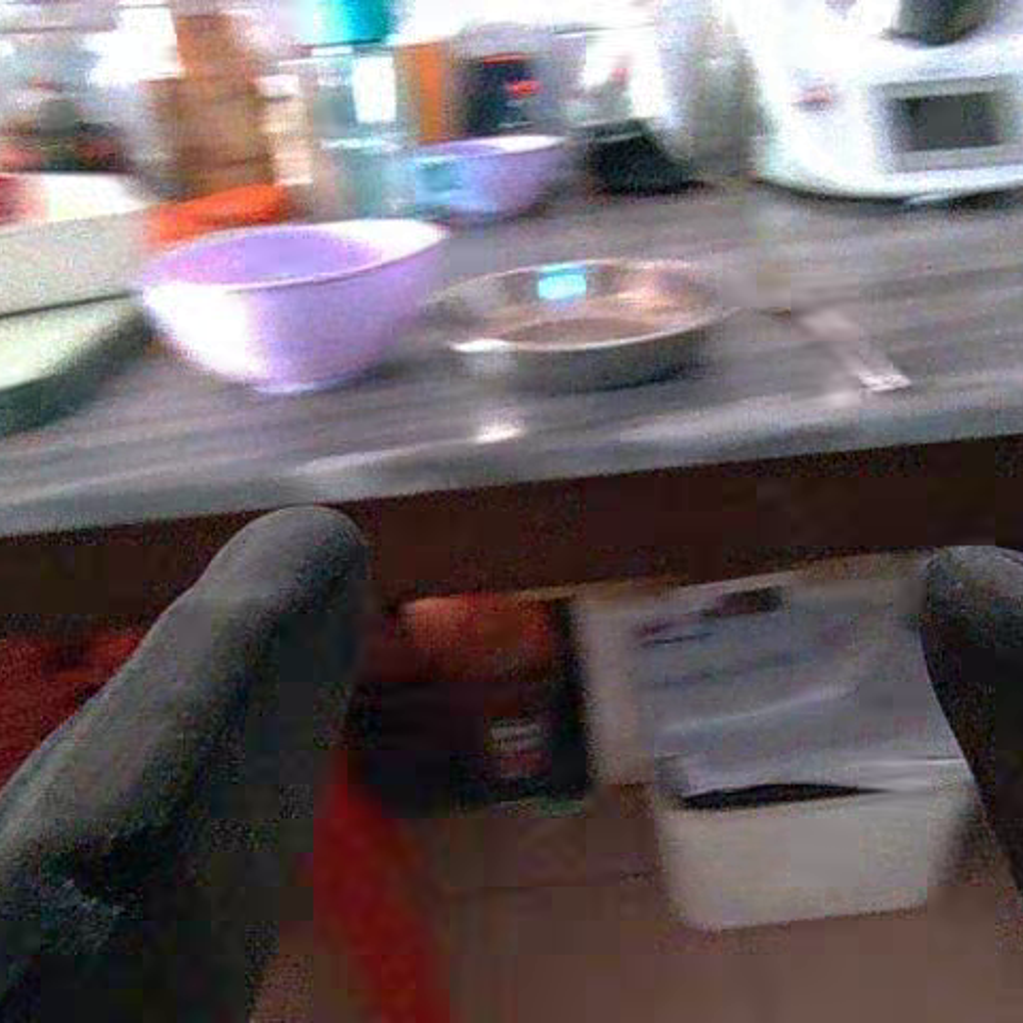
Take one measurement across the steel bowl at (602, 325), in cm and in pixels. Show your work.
Actual size ≈ 13.8 cm
Edge pixels: (435, 325), (715, 325)
Size in pixels = 715 - 435 = 280 px
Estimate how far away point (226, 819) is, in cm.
6.5
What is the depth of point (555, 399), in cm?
40.0
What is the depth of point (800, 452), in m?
0.37
